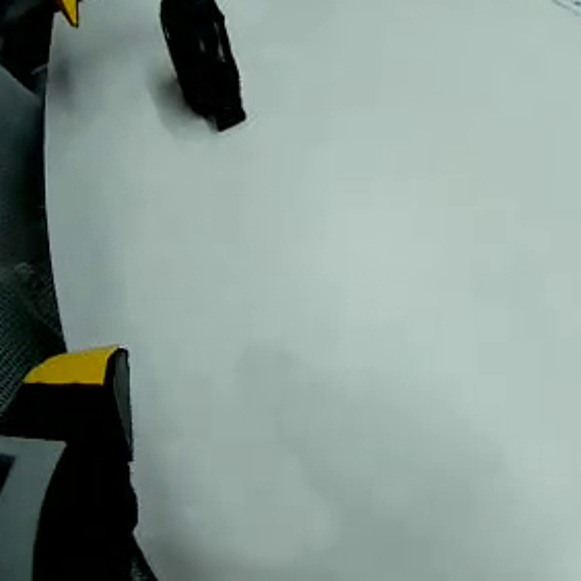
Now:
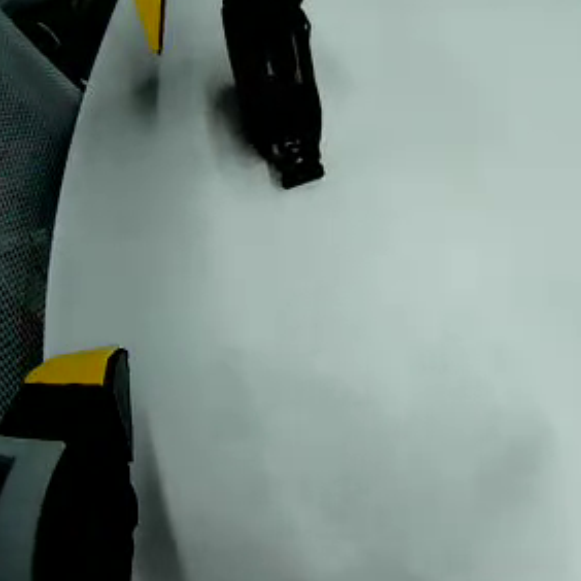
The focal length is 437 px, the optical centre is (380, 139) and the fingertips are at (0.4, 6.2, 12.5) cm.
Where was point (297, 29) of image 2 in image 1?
[216, 19]
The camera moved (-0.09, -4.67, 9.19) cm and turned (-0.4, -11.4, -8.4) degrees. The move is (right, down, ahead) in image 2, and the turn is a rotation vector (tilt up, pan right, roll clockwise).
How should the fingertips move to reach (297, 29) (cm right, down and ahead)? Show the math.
Same point in image 1: (216, 19)
Lens distortion: too large to triangulate
Depth by eye ≈ 23.5 cm
Right of the camera ≈ -4.6 cm
Down from the camera ≈ -6.1 cm
Offset = (right, down, depth) − fingertips = (-4.6, -6.1, 23.5) − (0.4, 6.2, 12.5) = (-5.0, -12.3, 11.0) cm
If I closed now, would that point be between the fingertips? no
